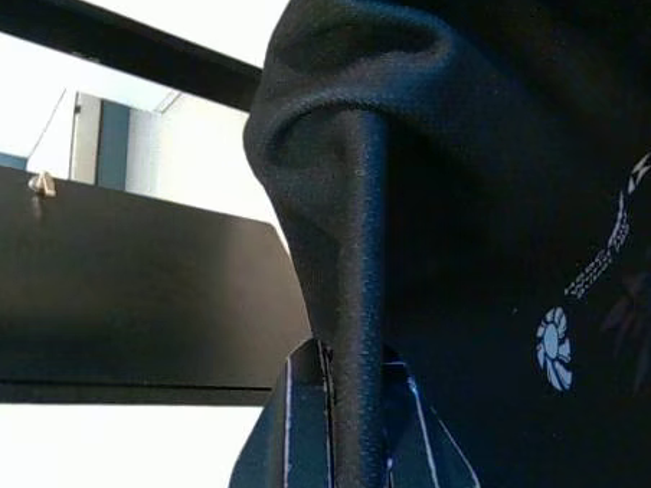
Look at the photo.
[request] Distance from camera: which is greater, pixel <373, 459> or pixel <391, 81>?
[reply] pixel <391, 81>
[request] How far from pixel <373, 459> is pixel <287, 143>? In centimeters, please. Just the number.
[reply] 5.6
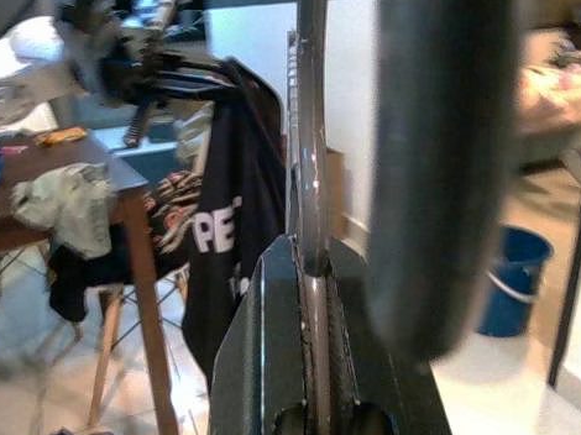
[request] Distance from camera: which is greater, the table at <134, 182> or pixel <45, 54>?
[reply] table at <134, 182>
[request] How far from pixel <298, 272> is the table at <134, 182>? In centimeters, please. Just the number.
[reply] 93.1
